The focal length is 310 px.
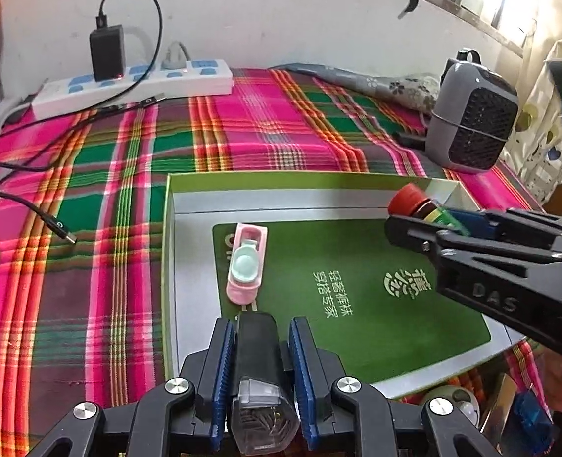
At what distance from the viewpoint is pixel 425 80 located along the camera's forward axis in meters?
0.472

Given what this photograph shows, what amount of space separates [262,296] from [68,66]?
0.477 metres

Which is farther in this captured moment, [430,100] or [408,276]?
[430,100]

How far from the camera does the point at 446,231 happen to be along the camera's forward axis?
142 millimetres

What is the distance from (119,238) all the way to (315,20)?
445 mm

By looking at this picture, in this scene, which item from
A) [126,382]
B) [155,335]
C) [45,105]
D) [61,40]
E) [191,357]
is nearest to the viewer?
[191,357]

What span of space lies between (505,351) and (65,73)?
25.35 inches

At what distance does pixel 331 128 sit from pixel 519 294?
0.285 metres

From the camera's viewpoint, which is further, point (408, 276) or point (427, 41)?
point (427, 41)

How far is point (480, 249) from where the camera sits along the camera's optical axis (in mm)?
118

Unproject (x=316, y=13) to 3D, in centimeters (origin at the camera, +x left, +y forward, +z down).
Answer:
(-6.4, 39.9, -34.5)

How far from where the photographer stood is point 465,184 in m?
0.313

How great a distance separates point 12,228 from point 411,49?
2.099 ft

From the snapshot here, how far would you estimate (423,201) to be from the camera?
0.583ft

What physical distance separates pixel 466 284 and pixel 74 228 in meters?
0.231

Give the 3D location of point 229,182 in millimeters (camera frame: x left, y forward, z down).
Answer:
(33, 191, -29)

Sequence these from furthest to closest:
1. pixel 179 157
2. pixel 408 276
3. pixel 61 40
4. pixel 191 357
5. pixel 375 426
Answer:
pixel 61 40 → pixel 179 157 → pixel 408 276 → pixel 191 357 → pixel 375 426

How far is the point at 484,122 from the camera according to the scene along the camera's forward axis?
271mm

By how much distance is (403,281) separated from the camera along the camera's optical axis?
0.196m

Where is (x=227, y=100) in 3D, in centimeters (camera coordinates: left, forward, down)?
(6.1, 33.7, -15.3)

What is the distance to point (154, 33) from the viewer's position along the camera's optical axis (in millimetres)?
364

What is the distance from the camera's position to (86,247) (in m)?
0.170

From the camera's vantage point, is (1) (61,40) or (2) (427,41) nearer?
(1) (61,40)
